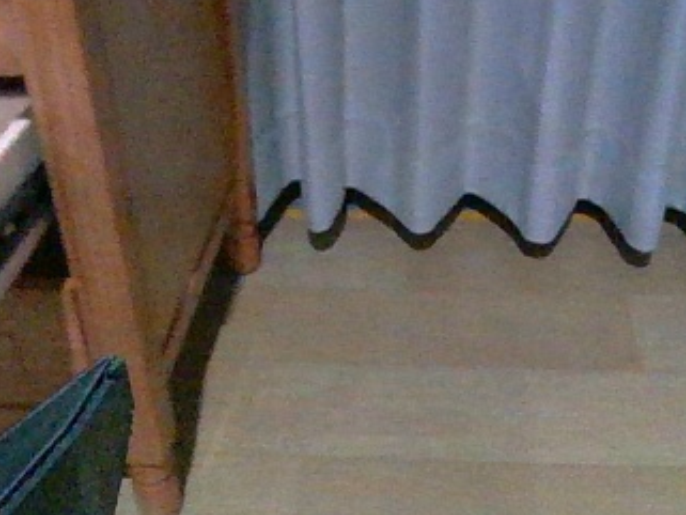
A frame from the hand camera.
> What distance is point column 595, row 283 from the camera at (cm)? No need to be exact.
103 cm
> Depth ordering question: point column 251, row 178 in front of point column 219, row 199 relative to the camera? (yes/no)
no
> Let me know the depth of point column 330, row 13. Give it in cm. No need to be exact.
90 cm
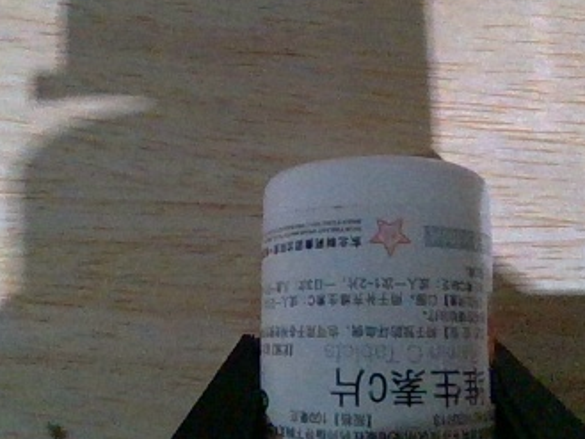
> What distance is the medicine bottle at column 372, row 288 from the camera at (cm)? No need to be exact.
8 cm
> Depth ordering question: point column 114, row 358 in front of point column 464, row 361 relative to the camera? (yes/no)
no
> Let me know the depth of point column 308, row 434. Give it in cm. No need to be exact.
8 cm
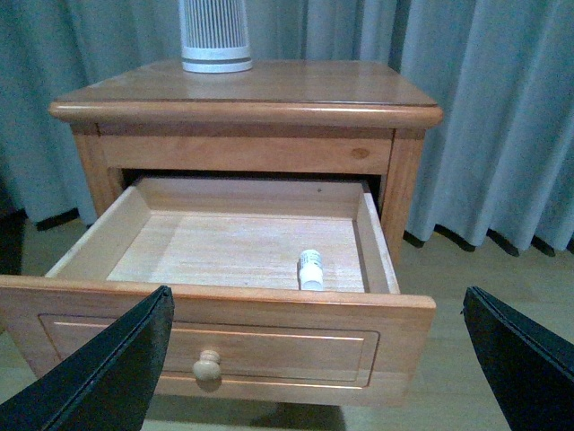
> What distance is the tiny white medicine bottle at column 311, row 268 from the camera at (cm)? No need to be exact.
39 cm
> Depth ordering question: point column 477, row 200 in front of point column 335, row 341 relative to the camera? (yes/no)
no
> Let me know the depth of point column 560, row 398. Give it in cm. No need to be exact.
7 cm
